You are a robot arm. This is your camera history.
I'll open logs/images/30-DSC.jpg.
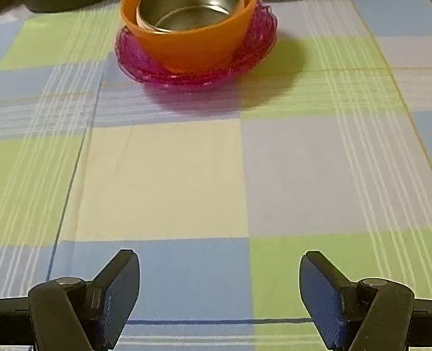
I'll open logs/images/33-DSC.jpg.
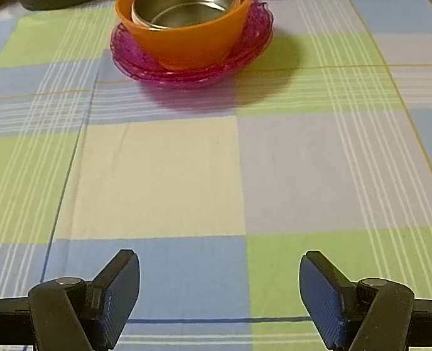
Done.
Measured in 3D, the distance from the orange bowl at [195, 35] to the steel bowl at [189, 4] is 10.2 cm.
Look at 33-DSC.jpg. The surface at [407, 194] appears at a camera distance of 38.9 cm.
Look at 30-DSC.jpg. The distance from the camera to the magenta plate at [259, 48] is 49.2 cm.
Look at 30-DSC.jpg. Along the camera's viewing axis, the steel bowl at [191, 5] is 53.4 cm out.
